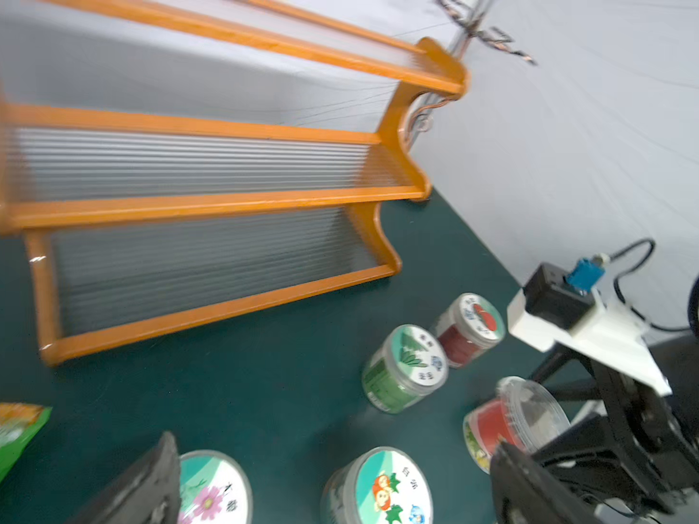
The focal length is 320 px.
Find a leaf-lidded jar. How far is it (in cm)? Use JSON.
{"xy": [404, 367], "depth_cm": 38.4}
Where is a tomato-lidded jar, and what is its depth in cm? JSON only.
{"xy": [469, 328], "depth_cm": 47.0}
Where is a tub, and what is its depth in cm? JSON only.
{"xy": [514, 422], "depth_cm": 26.2}
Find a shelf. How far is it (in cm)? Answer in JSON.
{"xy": [201, 204], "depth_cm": 31.9}
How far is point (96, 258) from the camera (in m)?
0.404
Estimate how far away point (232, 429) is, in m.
0.355
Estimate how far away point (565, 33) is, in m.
0.636
